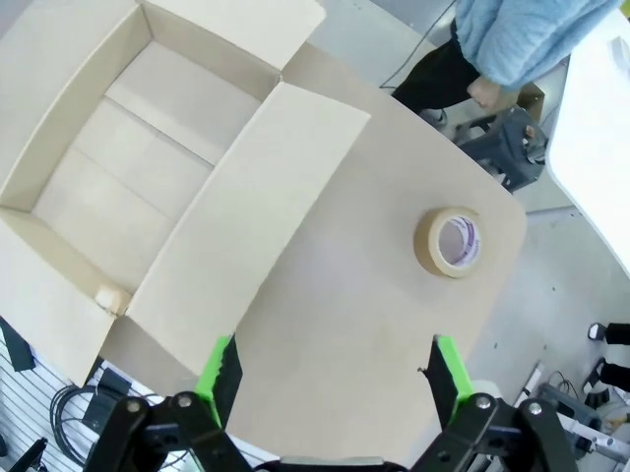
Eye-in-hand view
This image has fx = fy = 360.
Does the camera see the spot at (x=608, y=356) at a greater distance than the spot at (x=299, y=391)? Write 1 for yes and 0 for no.
Answer: 1
For the spot at (x=113, y=387) and the spot at (x=142, y=215), whose distance to the camera is larger? Tell me briefly.
Answer: Farther: the spot at (x=113, y=387)
what depth is the spot at (x=93, y=99) at
I need it in m. Tell me briefly.
Answer: About 0.429 m from the camera.
Is the spot at (x=298, y=77) less than 0.27 m away from where the picture was taken? Write 1 for yes and 0 for no.
Answer: 0
is the camera less than 0.2 m away from the spot at (x=291, y=393)
Write 1 for yes and 0 for no.
Answer: 0
Distance, the spot at (x=93, y=99) to the spot at (x=142, y=215)? I need it in m. Tell me briefly.
Answer: The distance is about 0.203 m.
